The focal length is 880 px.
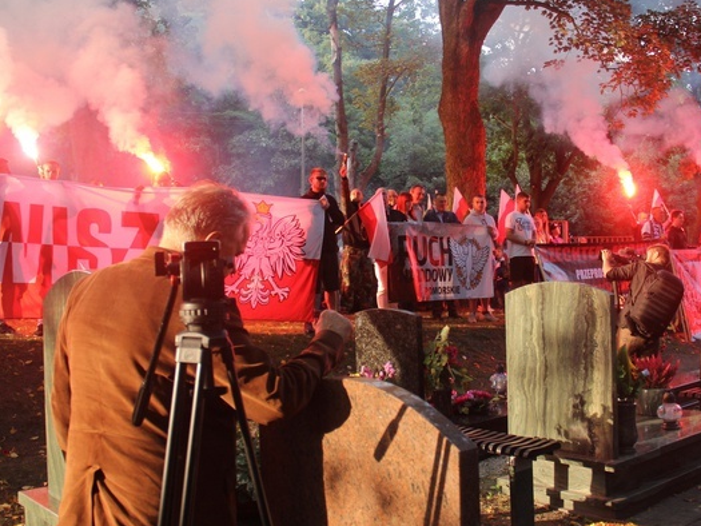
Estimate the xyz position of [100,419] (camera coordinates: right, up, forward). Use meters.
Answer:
(-0.74, -0.47, 2.68)

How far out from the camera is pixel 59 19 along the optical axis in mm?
24871

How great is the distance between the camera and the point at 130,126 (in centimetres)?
2487

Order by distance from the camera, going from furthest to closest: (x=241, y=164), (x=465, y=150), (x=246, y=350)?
(x=241, y=164) → (x=465, y=150) → (x=246, y=350)

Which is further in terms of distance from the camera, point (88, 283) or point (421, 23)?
point (421, 23)

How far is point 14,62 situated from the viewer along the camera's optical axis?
77.6 feet

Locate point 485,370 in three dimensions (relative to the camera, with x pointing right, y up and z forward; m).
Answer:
(1.81, -1.44, 11.68)

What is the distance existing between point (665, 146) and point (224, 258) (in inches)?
1636

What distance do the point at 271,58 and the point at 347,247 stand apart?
52.8 ft

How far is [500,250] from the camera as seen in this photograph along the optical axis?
49.6ft

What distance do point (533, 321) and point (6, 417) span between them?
15.2 ft

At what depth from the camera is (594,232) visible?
44959 millimetres

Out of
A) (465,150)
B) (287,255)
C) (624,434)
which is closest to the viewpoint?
(624,434)

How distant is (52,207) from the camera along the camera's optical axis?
920cm

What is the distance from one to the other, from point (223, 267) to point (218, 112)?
50.4 metres

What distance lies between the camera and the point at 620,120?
35031 mm

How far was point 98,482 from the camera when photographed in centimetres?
267

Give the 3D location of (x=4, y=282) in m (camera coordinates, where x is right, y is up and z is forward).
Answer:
(-3.36, -0.19, 8.77)

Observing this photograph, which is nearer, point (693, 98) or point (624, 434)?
point (624, 434)

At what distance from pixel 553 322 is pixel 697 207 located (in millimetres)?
39646

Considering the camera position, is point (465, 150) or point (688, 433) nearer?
point (688, 433)

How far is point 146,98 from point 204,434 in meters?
39.1

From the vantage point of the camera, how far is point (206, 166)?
5200 cm
